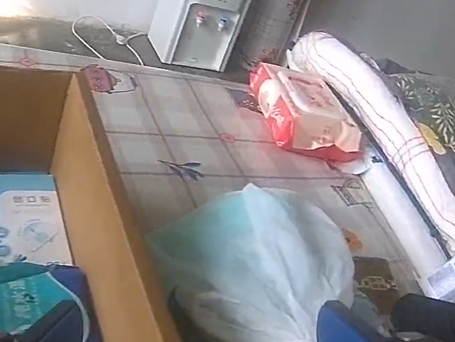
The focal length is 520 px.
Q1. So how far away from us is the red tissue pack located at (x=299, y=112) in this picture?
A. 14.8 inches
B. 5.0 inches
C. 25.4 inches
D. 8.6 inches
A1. C

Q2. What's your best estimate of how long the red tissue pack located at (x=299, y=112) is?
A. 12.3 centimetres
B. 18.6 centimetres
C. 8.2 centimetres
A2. B

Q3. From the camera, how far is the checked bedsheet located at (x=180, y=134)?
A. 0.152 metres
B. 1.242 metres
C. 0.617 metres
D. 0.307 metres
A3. C

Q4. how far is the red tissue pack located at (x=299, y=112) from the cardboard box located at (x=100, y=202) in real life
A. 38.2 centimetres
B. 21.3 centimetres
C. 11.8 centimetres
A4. A

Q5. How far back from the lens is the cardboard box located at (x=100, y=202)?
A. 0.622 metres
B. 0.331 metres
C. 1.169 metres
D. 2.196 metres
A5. B

